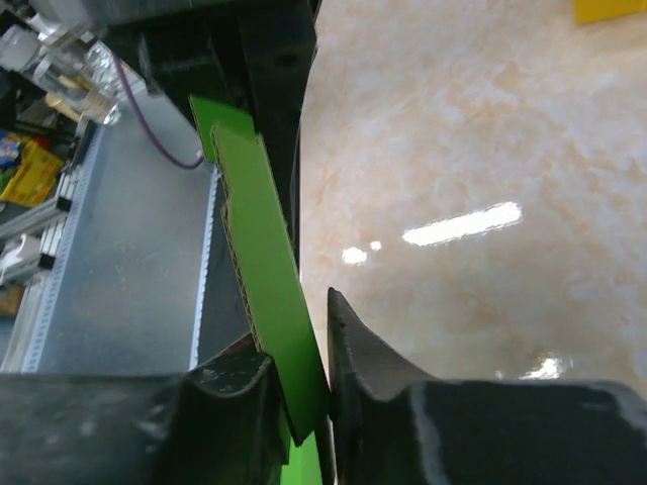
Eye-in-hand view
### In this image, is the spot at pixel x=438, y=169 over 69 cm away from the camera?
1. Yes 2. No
2

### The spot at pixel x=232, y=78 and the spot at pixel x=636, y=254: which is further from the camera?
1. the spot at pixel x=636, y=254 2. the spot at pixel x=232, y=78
1

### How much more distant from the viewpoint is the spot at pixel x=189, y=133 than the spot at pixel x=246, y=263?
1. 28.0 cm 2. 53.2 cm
2

